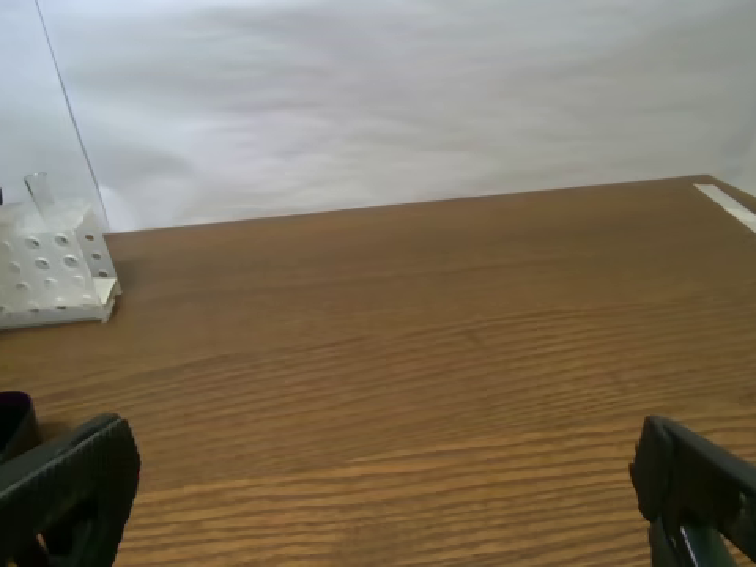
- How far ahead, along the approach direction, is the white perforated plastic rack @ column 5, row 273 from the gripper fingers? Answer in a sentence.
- In the pointing direction, the distance still to close between the jaws and the white perforated plastic rack @ column 5, row 273 is 26.5 cm.
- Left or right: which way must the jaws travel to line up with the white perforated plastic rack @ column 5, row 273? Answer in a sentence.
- Compared with the jaws, the white perforated plastic rack @ column 5, row 273 is off to the left.
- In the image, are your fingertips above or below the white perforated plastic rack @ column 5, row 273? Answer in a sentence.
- In the image, the fingertips are below the white perforated plastic rack @ column 5, row 273.
